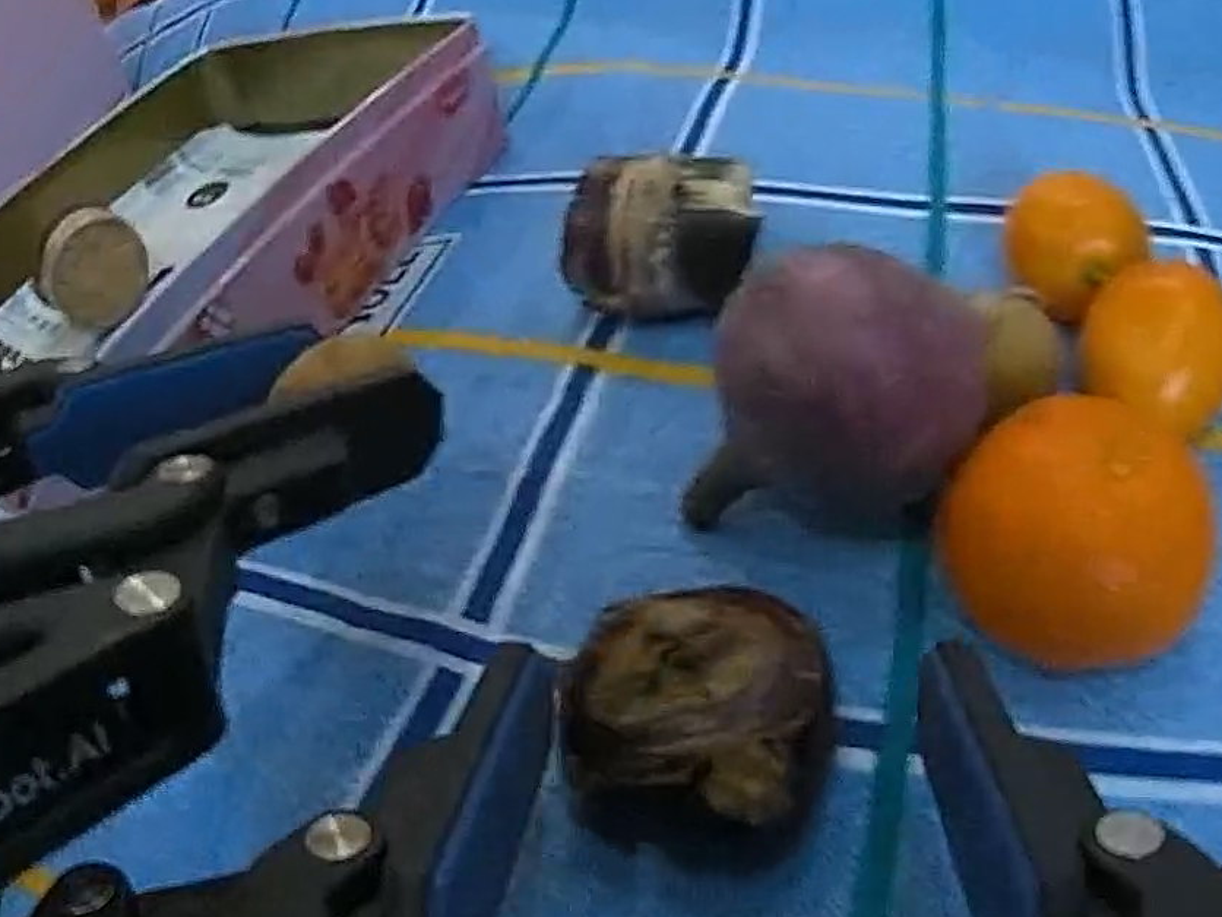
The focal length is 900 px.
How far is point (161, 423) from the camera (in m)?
0.128
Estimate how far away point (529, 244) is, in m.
0.247
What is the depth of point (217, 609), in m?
0.084
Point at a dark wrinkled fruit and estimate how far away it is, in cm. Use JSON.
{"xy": [696, 704], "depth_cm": 11.0}
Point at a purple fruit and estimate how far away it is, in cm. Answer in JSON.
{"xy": [849, 375], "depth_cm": 14.0}
